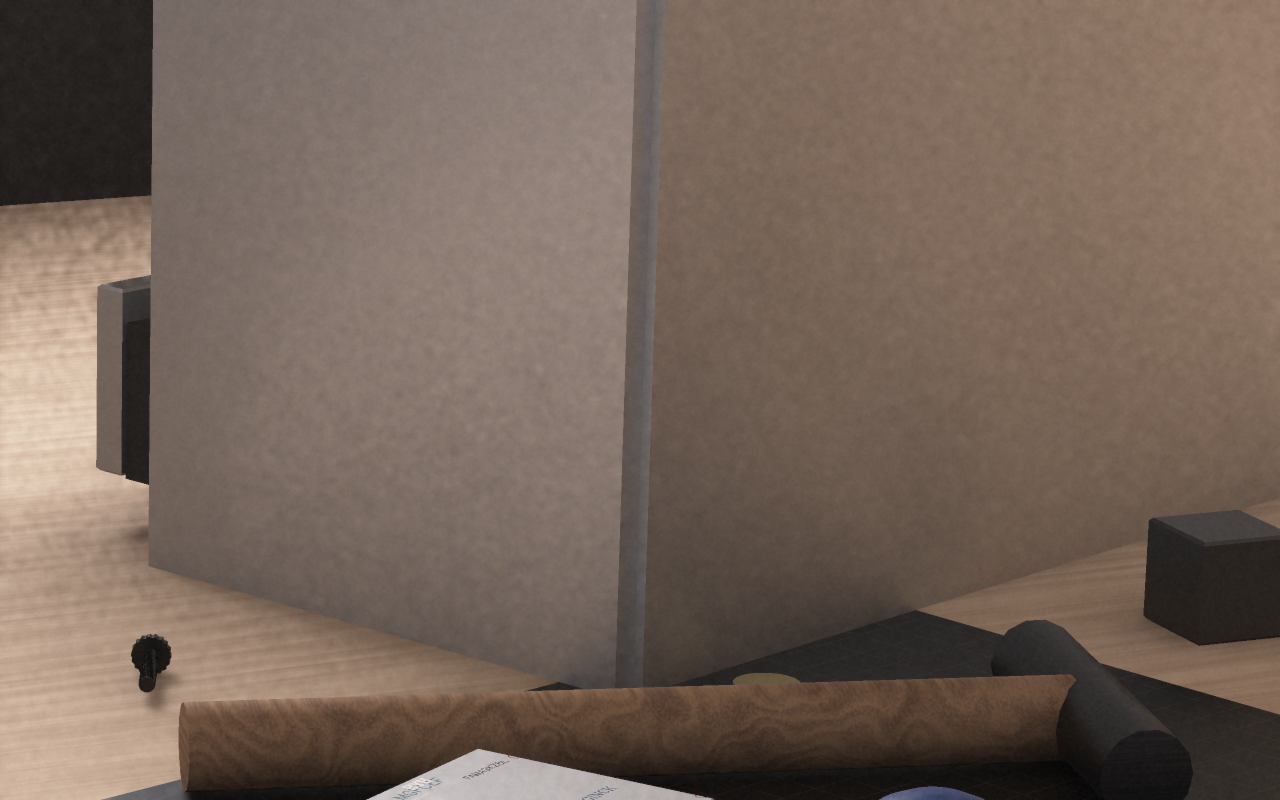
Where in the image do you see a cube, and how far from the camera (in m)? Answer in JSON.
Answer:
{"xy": [1213, 577], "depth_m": 1.546}

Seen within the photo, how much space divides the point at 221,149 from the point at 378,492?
4.71 inches

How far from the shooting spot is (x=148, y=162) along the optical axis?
219.0 centimetres

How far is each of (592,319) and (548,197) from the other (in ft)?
0.126

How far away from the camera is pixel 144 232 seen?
2.116 metres

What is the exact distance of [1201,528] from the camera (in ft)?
5.117

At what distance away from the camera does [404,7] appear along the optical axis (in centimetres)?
148.8

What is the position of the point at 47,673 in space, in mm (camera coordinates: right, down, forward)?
(-177, 82, 1484)

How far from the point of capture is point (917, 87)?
60.30 inches

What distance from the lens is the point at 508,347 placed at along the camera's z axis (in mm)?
1482

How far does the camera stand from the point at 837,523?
5.052 feet

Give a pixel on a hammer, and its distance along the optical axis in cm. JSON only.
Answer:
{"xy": [711, 728], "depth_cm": 139.1}

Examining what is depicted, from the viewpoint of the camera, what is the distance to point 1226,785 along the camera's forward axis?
4.633 feet

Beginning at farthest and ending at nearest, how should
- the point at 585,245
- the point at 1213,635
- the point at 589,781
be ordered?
1. the point at 1213,635
2. the point at 585,245
3. the point at 589,781

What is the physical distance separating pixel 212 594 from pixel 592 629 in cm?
15.4

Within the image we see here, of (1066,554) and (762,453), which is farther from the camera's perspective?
(1066,554)

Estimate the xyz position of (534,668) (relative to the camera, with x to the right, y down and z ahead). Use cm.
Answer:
(-3.2, 8.1, 149.6)

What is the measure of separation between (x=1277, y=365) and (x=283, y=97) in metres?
0.389

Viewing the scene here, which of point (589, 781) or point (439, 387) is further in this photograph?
point (439, 387)
